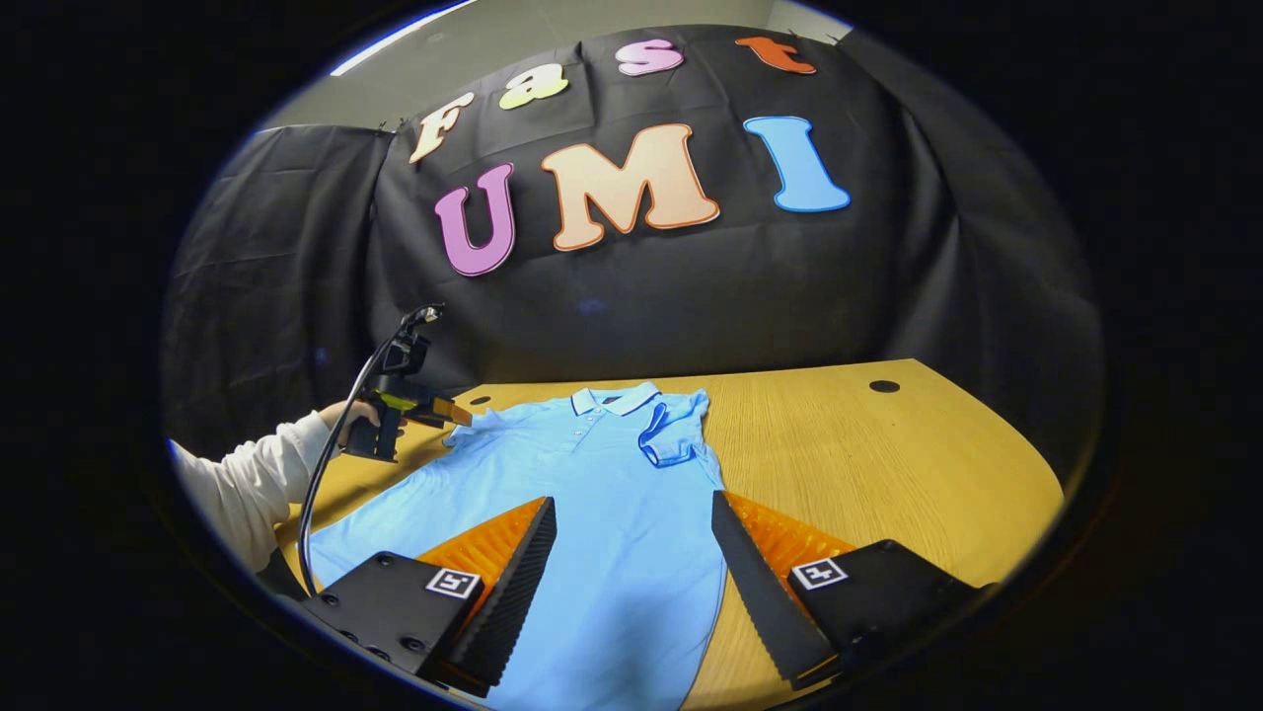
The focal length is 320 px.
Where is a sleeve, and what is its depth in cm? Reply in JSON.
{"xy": [668, 442], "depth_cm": 36.2}
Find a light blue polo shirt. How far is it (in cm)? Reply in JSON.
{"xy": [616, 457], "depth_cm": 36.9}
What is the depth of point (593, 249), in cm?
62.5
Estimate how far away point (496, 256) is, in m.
0.666
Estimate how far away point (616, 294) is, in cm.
64.8
